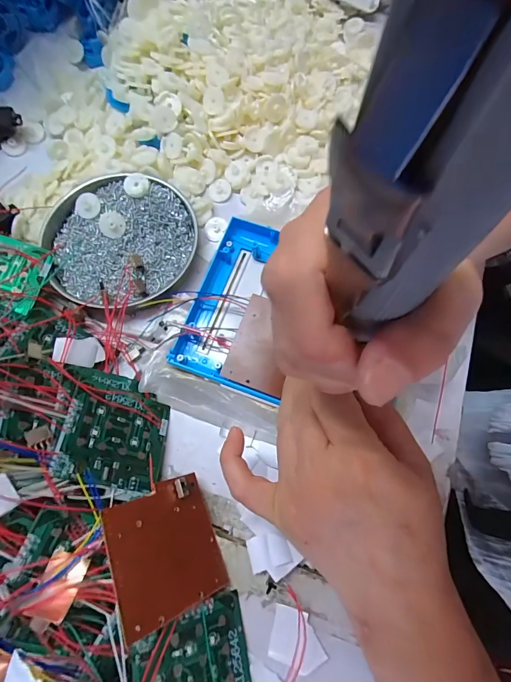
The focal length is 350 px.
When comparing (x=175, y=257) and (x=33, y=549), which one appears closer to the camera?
(x=33, y=549)

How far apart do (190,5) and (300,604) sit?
1.798ft

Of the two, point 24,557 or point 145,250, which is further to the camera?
point 145,250

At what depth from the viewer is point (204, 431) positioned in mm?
284

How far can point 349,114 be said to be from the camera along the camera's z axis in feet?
1.241

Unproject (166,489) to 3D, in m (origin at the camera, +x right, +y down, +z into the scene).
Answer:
(-0.060, 0.100, 0.239)

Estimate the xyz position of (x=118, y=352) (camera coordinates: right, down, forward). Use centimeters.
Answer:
(-11.5, 1.0, 29.9)

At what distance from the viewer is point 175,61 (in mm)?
352

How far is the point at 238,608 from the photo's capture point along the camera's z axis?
0.233m

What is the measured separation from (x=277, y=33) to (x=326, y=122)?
0.120 metres

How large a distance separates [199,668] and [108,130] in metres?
0.445

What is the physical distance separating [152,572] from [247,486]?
7.8cm

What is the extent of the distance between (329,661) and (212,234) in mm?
335

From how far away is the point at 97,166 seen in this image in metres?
0.349

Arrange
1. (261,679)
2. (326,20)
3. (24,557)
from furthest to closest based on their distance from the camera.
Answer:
(326,20) > (261,679) > (24,557)

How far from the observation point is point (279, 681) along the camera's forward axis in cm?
21.9

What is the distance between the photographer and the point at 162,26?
0.354m

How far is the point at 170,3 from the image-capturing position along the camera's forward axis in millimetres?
363

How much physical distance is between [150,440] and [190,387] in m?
0.051

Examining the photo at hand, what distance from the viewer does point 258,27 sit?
1.241 feet

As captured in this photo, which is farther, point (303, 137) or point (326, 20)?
point (326, 20)

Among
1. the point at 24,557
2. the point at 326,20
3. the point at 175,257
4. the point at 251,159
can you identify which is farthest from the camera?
the point at 326,20

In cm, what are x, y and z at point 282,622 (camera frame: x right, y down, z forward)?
(1.7, 18.2, 22.9)
